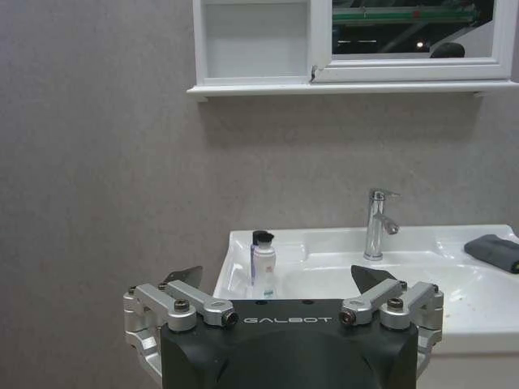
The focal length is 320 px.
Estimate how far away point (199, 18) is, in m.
0.742
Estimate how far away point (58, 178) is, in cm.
89.3
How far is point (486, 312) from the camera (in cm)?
72.6
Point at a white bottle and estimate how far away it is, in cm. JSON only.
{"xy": [263, 258], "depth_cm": 57.5}
